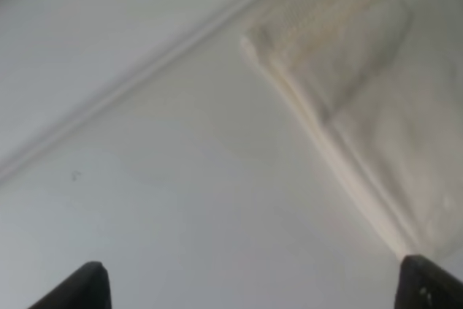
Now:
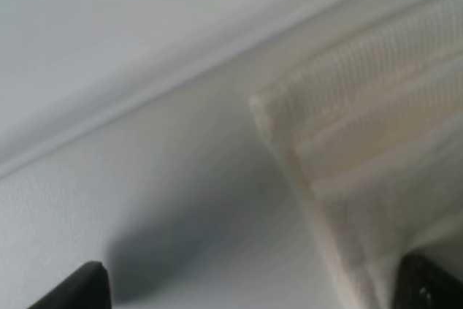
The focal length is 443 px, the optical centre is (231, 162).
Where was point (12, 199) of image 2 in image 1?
[130, 121]
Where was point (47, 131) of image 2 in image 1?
[148, 74]
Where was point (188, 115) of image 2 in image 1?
[230, 51]
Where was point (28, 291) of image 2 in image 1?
[143, 183]
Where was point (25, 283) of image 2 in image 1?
[141, 178]
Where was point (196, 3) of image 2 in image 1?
out of view
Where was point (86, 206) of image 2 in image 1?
[175, 119]
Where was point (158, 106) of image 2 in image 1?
[212, 48]
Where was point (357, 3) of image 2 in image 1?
out of view
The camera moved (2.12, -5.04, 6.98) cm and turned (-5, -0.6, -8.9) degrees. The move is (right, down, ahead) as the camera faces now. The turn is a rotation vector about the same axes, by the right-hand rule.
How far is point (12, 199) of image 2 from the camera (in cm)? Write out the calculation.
Same point in image 1: (130, 121)
Lens distortion: small
Without the rotation = (130, 121) rotated by (5, 0.6, 8.9) degrees = (144, 67)
Shift in x = 144 - 12 = 132 px
Pixels from centre = 144 - 231 = -87 px
Depth = (focal length × move right - pixels from centre × move ahead) / shift = (443 × 2.12 - (-87) × 6.98) / 132 = (939.16 - (-607.26)) / 132 = 1546.42 / 132 = 11.7 cm
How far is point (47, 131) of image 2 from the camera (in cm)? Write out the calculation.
Same point in image 1: (148, 74)
Lens distortion: small
Without the rotation = (148, 74) rotated by (5, 0.6, 8.9) degrees = (169, 22)
Shift in x = 169 - 47 = 122 px
Pixels from centre = 169 - 231 = -62 px
Depth = (focal length × move right - pixels from centre × move ahead) / shift = (443 × 2.12 - (-62) × 6.98) / 122 = (939.16 - (-432.76)) / 122 = 1371.92 / 122 = 11.2 cm
